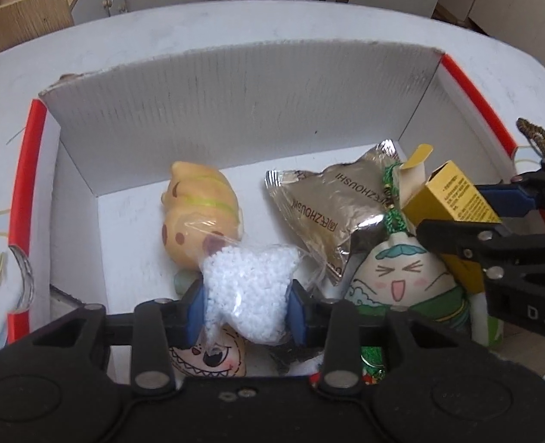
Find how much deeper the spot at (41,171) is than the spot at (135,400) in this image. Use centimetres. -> Approximately 7.4 centimetres.
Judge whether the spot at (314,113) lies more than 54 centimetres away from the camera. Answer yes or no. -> No.
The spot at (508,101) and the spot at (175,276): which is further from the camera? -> The spot at (508,101) is more distant.
